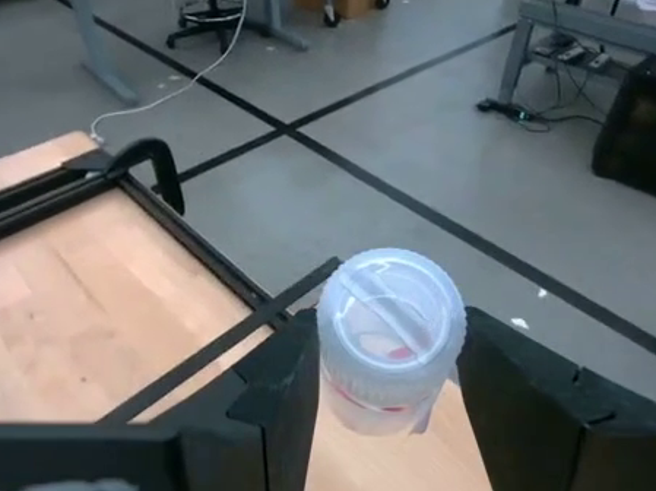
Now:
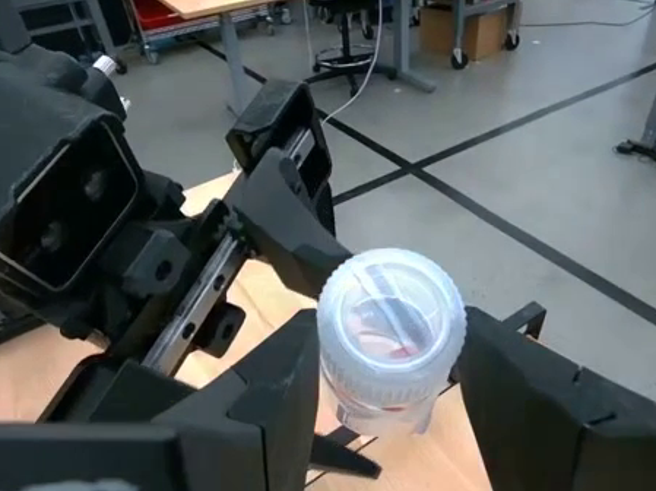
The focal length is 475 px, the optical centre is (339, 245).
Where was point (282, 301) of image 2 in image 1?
[112, 276]
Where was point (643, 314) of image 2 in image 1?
[499, 259]
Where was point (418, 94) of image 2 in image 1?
[292, 52]
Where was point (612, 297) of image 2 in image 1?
[473, 245]
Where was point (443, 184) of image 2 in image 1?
[318, 145]
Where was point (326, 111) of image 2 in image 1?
[195, 70]
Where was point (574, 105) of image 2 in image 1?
[440, 65]
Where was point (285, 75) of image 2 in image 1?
[148, 29]
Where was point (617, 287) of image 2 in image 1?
[477, 235]
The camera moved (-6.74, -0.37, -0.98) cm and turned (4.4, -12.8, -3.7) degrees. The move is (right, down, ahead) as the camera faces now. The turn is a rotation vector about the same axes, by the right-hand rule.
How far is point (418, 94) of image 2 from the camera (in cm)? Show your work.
In image 1: (292, 52)
Lens distortion: small
Corrected for the turn = (292, 52) rotated by (-4.4, 12.8, 3.7) degrees = (410, 93)
Shift in x = 410 - 418 = -8 px, too small to triangulate
Estimated depth ≈ 309.8 cm
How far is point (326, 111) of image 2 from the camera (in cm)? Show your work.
In image 1: (195, 70)
Lens distortion: small
Corrected for the turn = (195, 70) rotated by (-4.4, 12.8, 3.7) degrees = (317, 111)
Shift in x = 317 - 326 = -9 px, too small to triangulate
Estimated depth ≈ 301.9 cm
